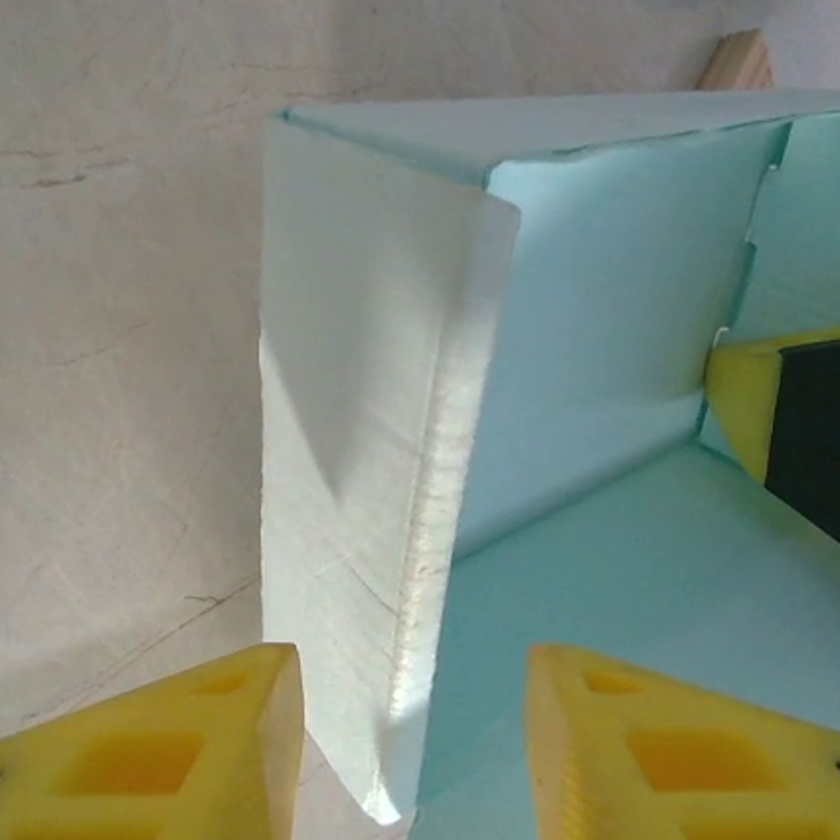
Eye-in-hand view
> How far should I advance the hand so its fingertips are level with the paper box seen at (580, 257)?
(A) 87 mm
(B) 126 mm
(A)
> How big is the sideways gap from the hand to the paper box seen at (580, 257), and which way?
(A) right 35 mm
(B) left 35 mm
(A)
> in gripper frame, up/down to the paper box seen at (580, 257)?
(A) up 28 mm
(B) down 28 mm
(A)
